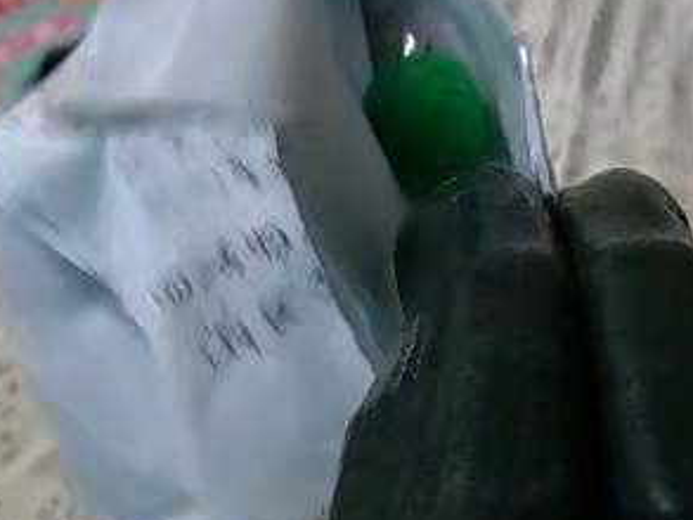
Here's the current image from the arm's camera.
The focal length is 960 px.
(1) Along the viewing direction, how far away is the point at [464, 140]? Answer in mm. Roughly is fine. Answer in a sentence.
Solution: In this image, the depth of the point at [464, 140] is roughly 121 mm.
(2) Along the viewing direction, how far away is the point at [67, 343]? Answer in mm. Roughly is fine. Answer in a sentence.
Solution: In this image, the depth of the point at [67, 343] is roughly 142 mm.
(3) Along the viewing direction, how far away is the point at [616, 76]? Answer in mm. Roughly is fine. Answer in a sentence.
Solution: In this image, the depth of the point at [616, 76] is roughly 437 mm.
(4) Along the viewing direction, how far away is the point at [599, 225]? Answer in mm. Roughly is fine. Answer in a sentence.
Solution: In this image, the depth of the point at [599, 225] is roughly 87 mm.
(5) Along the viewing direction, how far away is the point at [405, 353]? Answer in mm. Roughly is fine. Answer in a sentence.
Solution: In this image, the depth of the point at [405, 353] is roughly 71 mm.
